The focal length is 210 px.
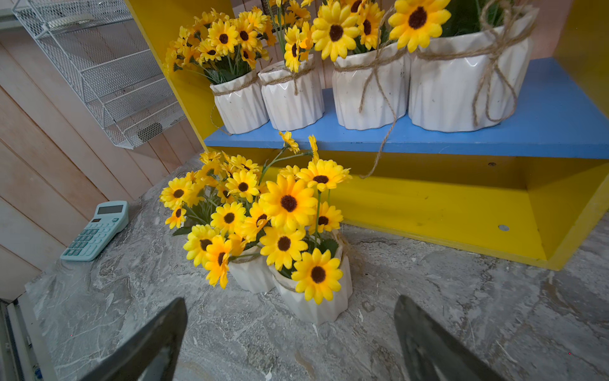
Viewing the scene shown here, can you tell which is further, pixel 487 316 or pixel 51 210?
pixel 51 210

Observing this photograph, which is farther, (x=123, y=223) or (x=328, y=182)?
(x=123, y=223)

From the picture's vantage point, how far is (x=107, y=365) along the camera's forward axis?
0.058 meters

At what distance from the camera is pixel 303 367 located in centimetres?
22.9

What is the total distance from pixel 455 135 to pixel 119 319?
0.525 meters

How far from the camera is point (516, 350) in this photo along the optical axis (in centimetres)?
19.7

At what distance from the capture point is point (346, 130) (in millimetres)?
289

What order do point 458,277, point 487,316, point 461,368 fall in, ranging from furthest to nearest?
point 458,277, point 487,316, point 461,368

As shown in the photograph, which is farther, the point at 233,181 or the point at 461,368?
the point at 233,181

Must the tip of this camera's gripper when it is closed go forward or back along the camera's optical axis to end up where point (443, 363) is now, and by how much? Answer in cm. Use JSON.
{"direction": "back", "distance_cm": 2.4}

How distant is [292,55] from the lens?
23.0 cm

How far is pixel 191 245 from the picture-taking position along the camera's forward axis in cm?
20.3

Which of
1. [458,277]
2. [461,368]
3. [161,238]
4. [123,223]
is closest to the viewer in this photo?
[461,368]

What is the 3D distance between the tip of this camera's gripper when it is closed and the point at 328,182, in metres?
0.094

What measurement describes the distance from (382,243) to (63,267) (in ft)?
2.271

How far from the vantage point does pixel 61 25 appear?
446 mm

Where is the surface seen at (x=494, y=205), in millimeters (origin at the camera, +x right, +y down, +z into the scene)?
(279, 22, 294)

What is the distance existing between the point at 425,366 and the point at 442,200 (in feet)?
0.998

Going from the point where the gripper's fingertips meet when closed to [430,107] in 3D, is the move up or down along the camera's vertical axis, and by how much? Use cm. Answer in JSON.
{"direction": "up", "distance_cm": 12.6}

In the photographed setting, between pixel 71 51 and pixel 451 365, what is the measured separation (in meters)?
0.792

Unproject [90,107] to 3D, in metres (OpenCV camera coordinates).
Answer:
(-0.511, -0.191, 0.538)

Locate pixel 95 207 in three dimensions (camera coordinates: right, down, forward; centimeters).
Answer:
(-56.8, 5.3, 61.3)

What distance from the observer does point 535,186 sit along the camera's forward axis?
27.2 centimetres

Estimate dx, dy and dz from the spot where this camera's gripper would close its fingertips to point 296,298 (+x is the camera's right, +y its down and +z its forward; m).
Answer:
(0.004, 0.059, 0.130)

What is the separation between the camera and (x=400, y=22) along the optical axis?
16.2 centimetres

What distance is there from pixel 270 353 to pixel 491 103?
0.328 metres

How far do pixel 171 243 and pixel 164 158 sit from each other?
408 millimetres
